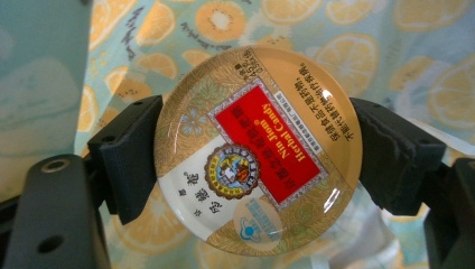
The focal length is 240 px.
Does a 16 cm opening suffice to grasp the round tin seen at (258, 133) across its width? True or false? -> true
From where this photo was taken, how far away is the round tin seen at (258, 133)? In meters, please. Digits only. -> 0.073
